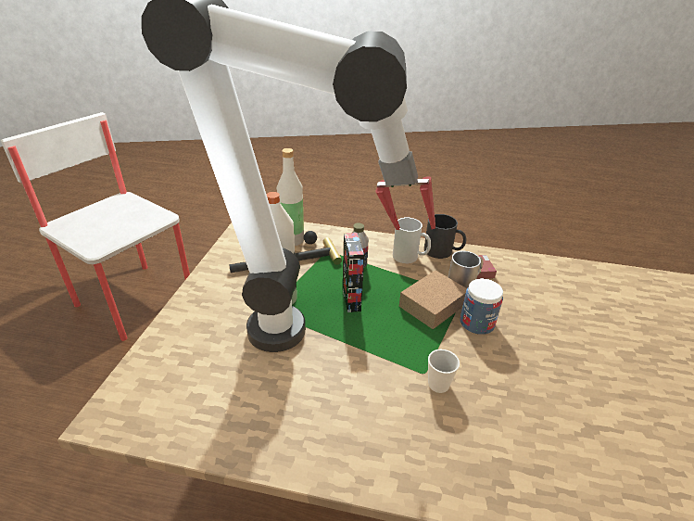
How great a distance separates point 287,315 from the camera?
107.9 cm

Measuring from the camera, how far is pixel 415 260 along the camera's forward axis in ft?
4.588

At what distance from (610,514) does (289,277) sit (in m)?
0.742

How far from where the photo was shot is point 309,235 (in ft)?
4.691

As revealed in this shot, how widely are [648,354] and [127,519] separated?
5.228 feet

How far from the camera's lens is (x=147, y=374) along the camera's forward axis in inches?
40.52

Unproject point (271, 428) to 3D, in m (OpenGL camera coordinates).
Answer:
(-0.151, -0.336, -0.928)

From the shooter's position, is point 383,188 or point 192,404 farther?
point 192,404

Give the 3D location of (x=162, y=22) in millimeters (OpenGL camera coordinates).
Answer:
(-278, 358, -695)

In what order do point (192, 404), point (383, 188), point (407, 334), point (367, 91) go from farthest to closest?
point (407, 334) → point (192, 404) → point (383, 188) → point (367, 91)

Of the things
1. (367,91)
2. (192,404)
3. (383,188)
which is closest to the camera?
(367,91)

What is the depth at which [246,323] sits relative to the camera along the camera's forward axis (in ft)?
3.678

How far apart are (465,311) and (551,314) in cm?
26.2

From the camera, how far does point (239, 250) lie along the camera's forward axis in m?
1.420

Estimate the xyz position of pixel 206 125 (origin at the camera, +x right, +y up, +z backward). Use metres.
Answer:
(-0.245, 0.235, -0.804)

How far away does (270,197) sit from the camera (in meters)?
1.053

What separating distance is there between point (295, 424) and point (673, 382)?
856 mm

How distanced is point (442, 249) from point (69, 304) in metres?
1.900

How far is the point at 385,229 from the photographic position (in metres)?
2.924

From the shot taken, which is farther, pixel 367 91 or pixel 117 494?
pixel 117 494

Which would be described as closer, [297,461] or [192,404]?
[297,461]

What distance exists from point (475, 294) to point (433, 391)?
25.4 cm

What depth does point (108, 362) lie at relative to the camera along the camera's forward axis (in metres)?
2.006
